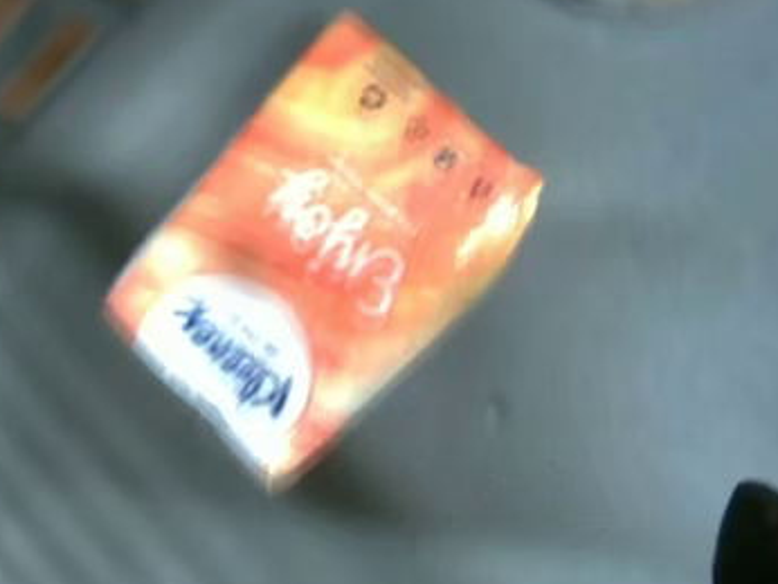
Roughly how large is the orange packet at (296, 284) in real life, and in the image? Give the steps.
True size ≈ 7.6 cm
Opposite edges: (193, 403), (453, 105)
Size in the image = √((453 − 193)² + (403 − 105)²) = 395 px
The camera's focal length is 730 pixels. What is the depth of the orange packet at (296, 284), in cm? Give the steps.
Depth = focal length × true size ÷ size in the image = 730 × 7.6 ÷ 395 = 14.0 cm
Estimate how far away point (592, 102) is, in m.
0.153
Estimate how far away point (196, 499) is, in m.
0.177
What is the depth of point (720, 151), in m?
0.149
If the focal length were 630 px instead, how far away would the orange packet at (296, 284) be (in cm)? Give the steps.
Depth = focal length × true size ÷ size in the image = 630 × 7.6 ÷ 395 = 12.1 cm
